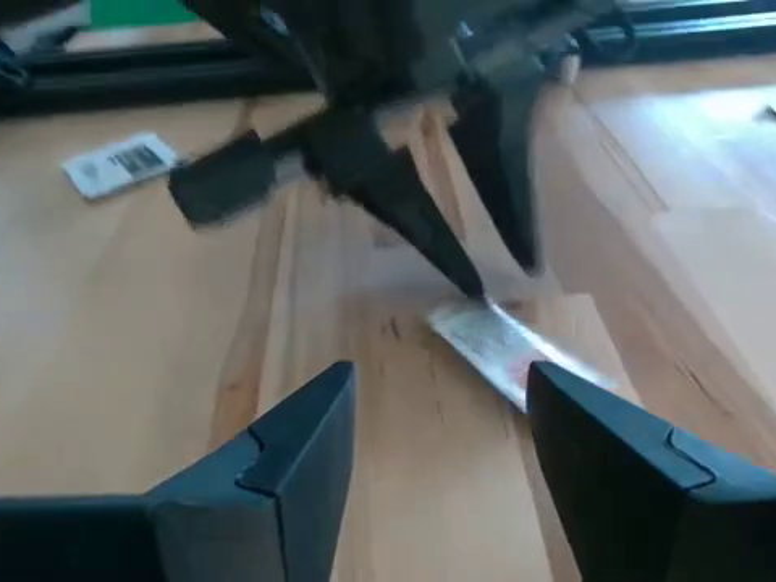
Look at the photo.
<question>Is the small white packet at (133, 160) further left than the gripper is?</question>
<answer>yes</answer>
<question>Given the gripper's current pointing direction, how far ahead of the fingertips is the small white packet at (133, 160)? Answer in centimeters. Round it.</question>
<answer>22</answer>
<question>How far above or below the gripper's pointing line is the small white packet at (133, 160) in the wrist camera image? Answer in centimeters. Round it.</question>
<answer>2 up</answer>
